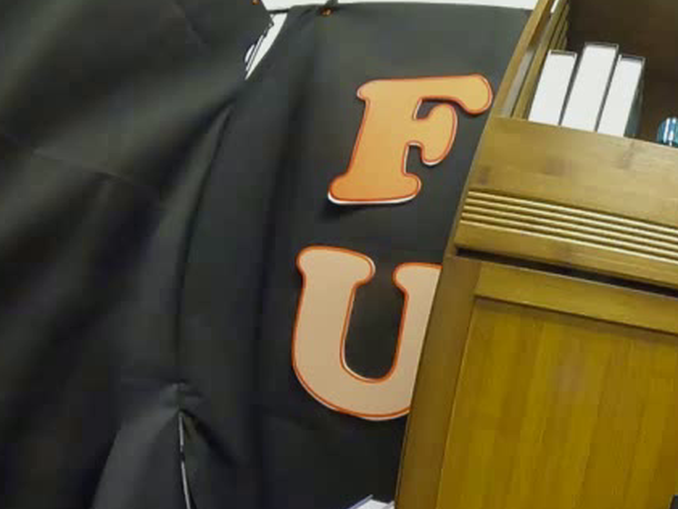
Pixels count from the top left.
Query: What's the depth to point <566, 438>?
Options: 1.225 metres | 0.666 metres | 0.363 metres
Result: 0.363 metres
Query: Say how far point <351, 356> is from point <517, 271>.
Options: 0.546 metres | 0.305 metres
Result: 0.546 metres
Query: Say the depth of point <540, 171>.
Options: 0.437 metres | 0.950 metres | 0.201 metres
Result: 0.437 metres
